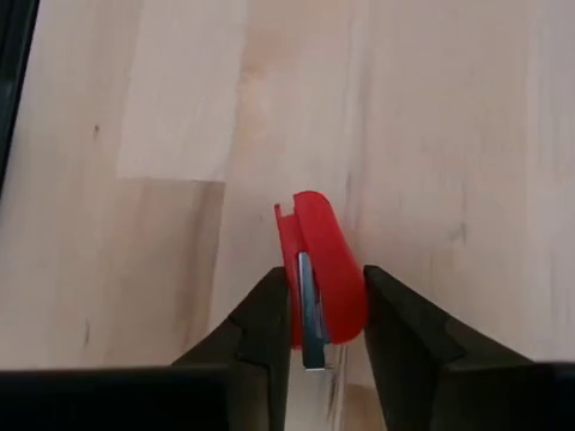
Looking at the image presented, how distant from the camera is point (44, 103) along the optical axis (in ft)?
0.467

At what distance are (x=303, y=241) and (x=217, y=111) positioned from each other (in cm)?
5.7

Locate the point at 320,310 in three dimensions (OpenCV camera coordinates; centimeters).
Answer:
(0.8, 2.2, 8.9)

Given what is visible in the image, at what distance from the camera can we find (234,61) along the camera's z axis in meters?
0.126

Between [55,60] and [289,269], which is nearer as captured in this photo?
[289,269]

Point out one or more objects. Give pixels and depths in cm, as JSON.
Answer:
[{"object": "small red stapler", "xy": [320, 281], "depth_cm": 9.0}]

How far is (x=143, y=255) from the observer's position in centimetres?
12.5

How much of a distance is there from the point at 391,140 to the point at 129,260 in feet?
0.293

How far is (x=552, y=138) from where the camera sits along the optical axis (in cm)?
10.1

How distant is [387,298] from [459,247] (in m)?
0.031

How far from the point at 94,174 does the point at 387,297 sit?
0.106m

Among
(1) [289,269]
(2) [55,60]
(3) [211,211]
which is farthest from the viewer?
(2) [55,60]

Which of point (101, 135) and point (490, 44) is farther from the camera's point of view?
point (101, 135)

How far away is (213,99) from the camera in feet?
0.414

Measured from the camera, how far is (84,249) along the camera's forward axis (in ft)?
0.428

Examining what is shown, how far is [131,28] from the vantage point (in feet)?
0.451

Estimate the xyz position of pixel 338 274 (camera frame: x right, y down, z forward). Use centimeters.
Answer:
(1.2, 1.4, 9.0)

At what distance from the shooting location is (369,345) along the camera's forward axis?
9.4 centimetres
